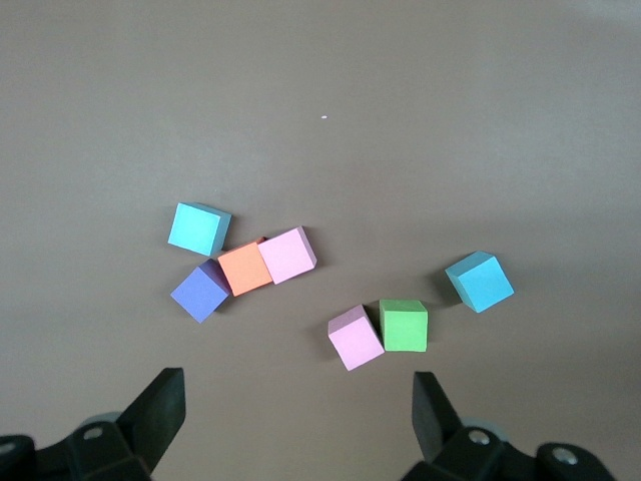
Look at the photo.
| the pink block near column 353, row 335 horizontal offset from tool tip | 51 millimetres to the right. |
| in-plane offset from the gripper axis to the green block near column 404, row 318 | 123 millimetres to the right, then 74 millimetres down. |
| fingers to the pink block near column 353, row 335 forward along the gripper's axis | 380 millimetres. |
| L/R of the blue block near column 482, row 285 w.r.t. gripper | Right. |
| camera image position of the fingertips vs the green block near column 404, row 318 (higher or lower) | Lower. |
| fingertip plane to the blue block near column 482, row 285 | 376 millimetres. |
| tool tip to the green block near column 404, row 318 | 403 millimetres. |
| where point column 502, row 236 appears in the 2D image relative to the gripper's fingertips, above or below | Above. |
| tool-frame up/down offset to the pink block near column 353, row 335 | 100 millimetres down. |
